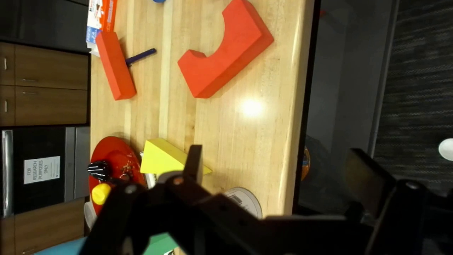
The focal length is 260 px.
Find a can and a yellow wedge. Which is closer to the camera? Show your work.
Can: pixel (246, 199), depth ≈ 40.1 cm
Yellow wedge: pixel (161, 159), depth ≈ 48.9 cm
Depths: 40.1 < 48.9
Closer: can
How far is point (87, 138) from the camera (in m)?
2.537
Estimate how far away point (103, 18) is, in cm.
60.5
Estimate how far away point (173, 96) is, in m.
0.513
